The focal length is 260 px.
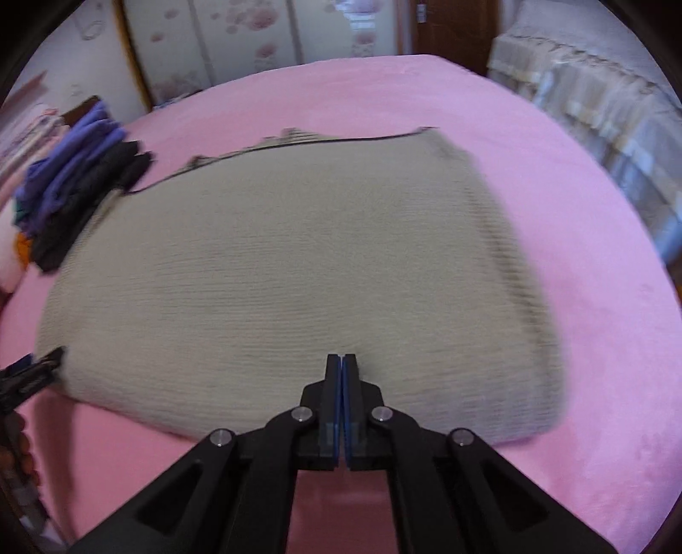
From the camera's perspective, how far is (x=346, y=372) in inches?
4.12

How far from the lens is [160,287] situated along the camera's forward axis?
0.568 ft

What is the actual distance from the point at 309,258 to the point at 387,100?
0.390m

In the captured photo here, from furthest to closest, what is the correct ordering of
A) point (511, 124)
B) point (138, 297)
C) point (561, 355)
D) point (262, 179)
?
point (511, 124)
point (262, 179)
point (138, 297)
point (561, 355)

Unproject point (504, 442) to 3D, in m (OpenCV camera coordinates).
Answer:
(0.086, 0.079, 0.101)

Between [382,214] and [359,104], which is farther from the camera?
[359,104]

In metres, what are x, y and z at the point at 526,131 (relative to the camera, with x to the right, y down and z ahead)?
(0.297, -0.259, 0.278)

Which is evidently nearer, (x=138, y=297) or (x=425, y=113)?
(x=138, y=297)

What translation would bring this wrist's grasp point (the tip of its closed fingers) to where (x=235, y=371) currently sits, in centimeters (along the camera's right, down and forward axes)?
(-6.0, 0.7, 0.4)

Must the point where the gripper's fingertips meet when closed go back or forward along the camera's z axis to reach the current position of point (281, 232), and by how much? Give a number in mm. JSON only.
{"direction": "forward", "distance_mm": 56}

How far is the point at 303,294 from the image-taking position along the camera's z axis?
0.509 ft

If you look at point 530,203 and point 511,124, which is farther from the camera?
point 511,124

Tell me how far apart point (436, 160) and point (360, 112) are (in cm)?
20.6

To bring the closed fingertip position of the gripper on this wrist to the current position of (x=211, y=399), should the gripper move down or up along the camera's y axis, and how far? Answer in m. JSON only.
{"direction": "down", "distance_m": 0.023}

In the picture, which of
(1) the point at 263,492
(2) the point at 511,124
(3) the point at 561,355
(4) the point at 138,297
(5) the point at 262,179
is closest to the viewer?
(1) the point at 263,492

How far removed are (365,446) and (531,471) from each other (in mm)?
110

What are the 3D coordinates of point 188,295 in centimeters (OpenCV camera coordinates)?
(-11.1, 0.2, 16.5)

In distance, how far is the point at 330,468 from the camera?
0.065m

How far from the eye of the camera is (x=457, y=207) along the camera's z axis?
0.588 feet

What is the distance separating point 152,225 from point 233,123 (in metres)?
0.326

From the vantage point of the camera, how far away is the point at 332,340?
0.450ft

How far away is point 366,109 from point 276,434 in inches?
17.28

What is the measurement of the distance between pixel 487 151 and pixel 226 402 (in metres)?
0.351

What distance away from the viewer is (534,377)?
107 millimetres

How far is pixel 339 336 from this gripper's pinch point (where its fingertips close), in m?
0.016

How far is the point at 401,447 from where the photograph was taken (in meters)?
0.062

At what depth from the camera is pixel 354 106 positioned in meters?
0.357
